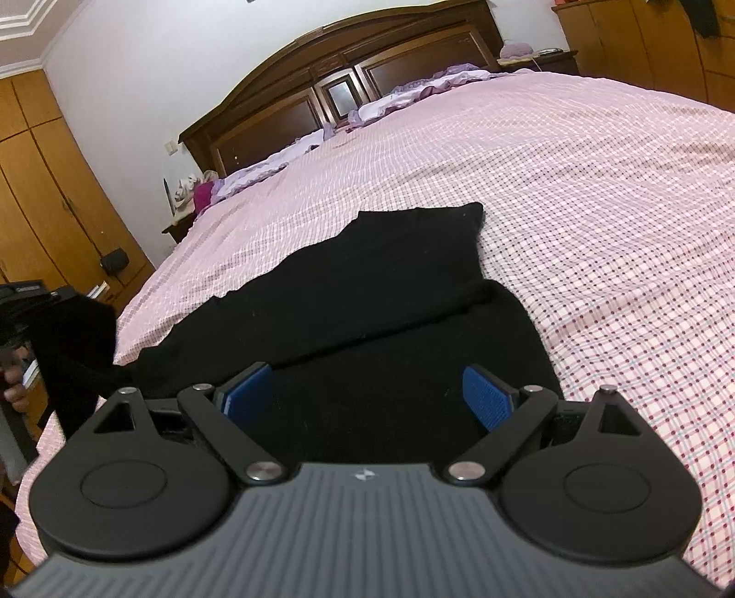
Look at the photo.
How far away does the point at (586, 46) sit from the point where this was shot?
141 centimetres

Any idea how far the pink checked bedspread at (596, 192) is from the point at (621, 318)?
18 centimetres

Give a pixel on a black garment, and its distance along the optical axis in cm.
(377, 294), 31 centimetres

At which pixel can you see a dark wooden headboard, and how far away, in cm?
(331, 87), 180 centimetres

